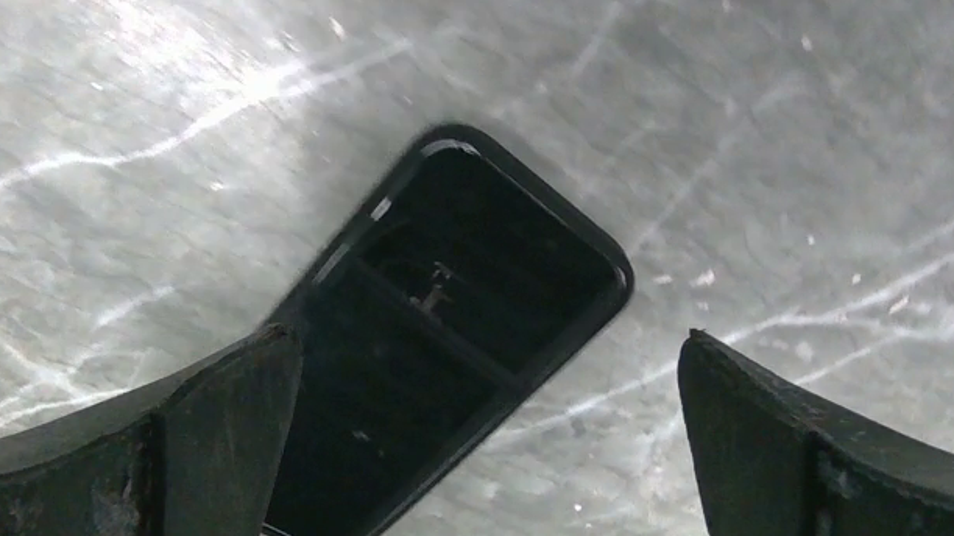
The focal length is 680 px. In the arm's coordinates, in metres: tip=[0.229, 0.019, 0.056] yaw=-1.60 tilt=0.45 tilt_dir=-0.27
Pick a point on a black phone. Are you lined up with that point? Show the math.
Black phone: at (468, 279)
Where the gripper would land: (476, 260)
Error right in the picture ≈ -0.002 m
Error up in the picture ≈ -0.006 m
Picture right, in the arm's axes = (cos(yaw), sin(yaw)) = (cos(-1.60), sin(-1.60)) = (-0.029, -1.000)
Picture up, in the arm's axes = (-sin(yaw), cos(yaw)) = (1.000, -0.029)
Move = error right × picture right + error up × picture up = -0.002 × (-0.029, -1.000) + (-0.006) × (1.000, -0.029) = (-0.006, 0.002) m
Target = tip + move = (0.229, 0.019) + (-0.006, 0.002) = (0.223, 0.021) m
Distance to move = √((-0.006)² + 0.002²) = 0.006 m
Lined up (within 0.02 m)? 0.006 < 0.02, so yes
